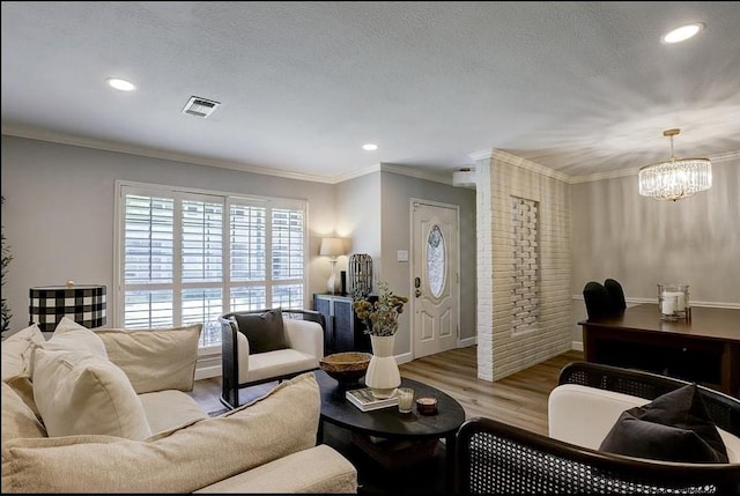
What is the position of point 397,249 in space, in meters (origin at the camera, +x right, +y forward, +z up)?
(0.32, 4.64, -0.01)

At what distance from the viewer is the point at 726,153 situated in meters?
4.16

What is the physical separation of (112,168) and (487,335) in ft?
12.9

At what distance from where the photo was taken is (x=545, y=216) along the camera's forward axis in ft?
15.7

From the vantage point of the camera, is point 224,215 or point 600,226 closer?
point 224,215

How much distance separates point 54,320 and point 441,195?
4235 millimetres

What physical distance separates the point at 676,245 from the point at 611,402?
13.0ft

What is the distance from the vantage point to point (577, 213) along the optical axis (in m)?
5.30

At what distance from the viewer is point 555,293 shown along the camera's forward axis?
495 centimetres

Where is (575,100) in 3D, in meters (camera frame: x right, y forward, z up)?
(1.42, 2.69, 1.03)

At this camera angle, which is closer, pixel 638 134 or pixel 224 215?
pixel 638 134

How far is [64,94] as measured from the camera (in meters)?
2.51

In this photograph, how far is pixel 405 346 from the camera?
15.2 ft

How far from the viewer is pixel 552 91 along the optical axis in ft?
8.38

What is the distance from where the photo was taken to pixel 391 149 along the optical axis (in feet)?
12.8

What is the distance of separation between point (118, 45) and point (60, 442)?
1.86 meters

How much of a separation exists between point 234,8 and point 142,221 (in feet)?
9.21

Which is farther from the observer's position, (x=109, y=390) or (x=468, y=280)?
(x=468, y=280)

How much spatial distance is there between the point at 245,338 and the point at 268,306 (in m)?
1.51

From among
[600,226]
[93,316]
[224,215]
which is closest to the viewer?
[93,316]

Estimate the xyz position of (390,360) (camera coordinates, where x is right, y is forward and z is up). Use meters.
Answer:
(0.11, 2.13, -0.62)

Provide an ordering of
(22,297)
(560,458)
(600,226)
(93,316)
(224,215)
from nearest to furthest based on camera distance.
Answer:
1. (560,458)
2. (93,316)
3. (22,297)
4. (224,215)
5. (600,226)

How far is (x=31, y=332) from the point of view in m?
1.76
